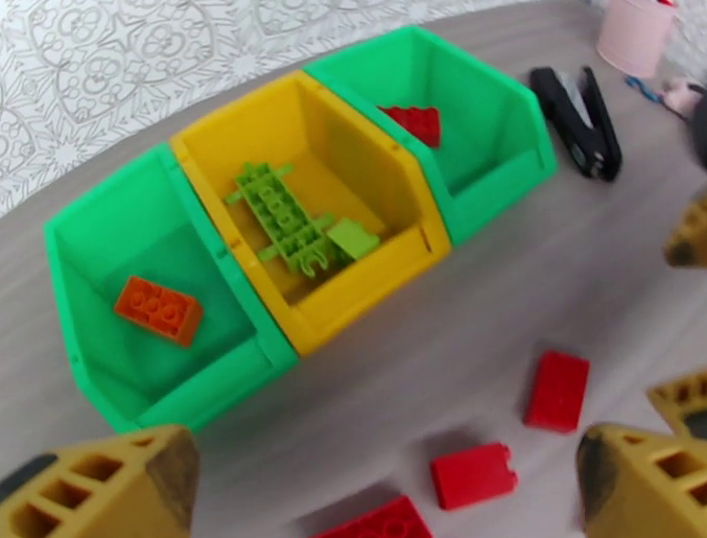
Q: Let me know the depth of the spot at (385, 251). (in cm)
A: around 26.6 centimetres
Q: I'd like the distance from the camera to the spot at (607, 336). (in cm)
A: around 27.1 centimetres
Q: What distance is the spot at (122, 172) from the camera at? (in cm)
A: around 27.9 centimetres
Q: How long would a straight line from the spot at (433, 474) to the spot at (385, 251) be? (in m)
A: around 0.137 metres
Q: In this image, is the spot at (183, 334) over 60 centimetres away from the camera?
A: nope
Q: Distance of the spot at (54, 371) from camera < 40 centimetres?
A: yep
